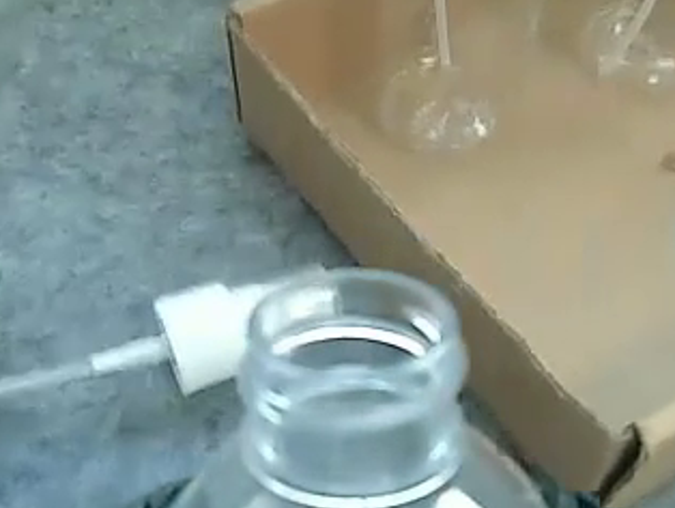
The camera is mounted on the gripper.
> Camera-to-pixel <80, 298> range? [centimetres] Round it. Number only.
25
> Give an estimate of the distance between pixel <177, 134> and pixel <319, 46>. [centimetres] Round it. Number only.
5
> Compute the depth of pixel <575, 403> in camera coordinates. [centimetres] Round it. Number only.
18
